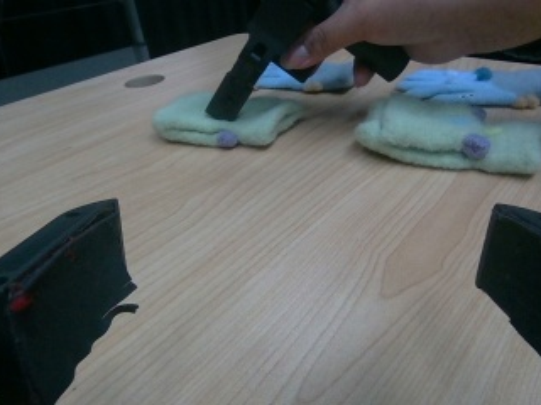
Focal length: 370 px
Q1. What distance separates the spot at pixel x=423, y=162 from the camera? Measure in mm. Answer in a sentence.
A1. The spot at pixel x=423, y=162 sits 239 mm from the camera.

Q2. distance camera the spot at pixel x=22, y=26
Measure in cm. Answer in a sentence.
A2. The spot at pixel x=22, y=26 is at a depth of 139.5 cm.

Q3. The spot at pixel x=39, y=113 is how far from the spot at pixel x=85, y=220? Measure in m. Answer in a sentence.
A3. The spot at pixel x=39, y=113 lies at a distance from the spot at pixel x=85, y=220 of about 0.383 m.

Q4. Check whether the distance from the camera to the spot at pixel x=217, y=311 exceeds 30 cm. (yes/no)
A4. No.

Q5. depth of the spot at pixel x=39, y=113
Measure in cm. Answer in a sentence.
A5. The distance from the camera to the spot at pixel x=39, y=113 is 38.5 cm.

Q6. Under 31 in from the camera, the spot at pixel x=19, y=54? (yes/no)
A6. No.

